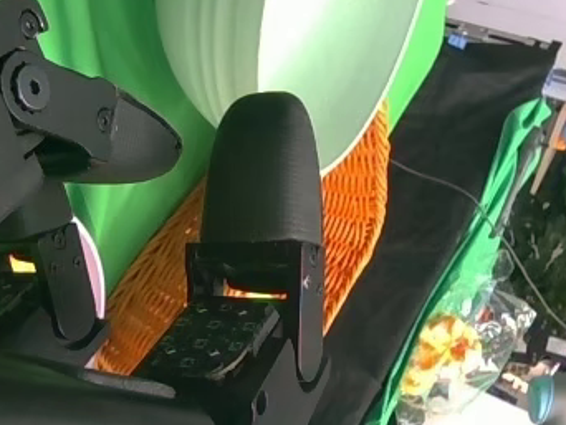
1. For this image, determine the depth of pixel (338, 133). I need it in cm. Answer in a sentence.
Measured from the camera, pixel (338, 133) is 38 cm away.
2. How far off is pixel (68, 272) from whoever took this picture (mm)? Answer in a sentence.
Pixel (68, 272) has a depth from the camera of 155 mm.
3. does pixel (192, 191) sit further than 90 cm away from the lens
No
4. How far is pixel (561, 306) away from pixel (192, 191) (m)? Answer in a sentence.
From pixel (561, 306) to pixel (192, 191) it is 3.37 m.
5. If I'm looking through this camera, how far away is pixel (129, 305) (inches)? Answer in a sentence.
Pixel (129, 305) has a depth from the camera of 15 in.
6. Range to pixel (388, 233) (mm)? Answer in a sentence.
The estimated depth of pixel (388, 233) from the camera is 1006 mm.
